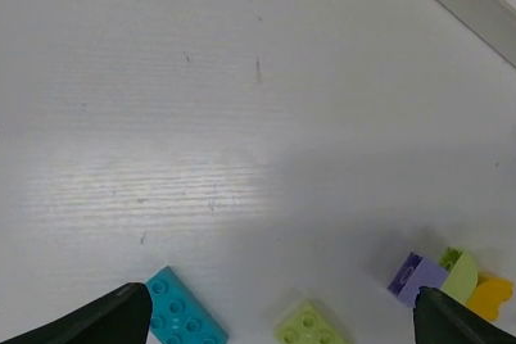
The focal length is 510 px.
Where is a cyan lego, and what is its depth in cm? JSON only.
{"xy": [188, 318], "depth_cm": 31.9}
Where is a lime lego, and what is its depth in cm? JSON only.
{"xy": [313, 338], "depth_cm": 32.2}
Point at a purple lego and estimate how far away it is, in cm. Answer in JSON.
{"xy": [416, 275], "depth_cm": 30.9}
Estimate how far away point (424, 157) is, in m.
0.33
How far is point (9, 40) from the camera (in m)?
0.32
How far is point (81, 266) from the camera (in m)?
0.33
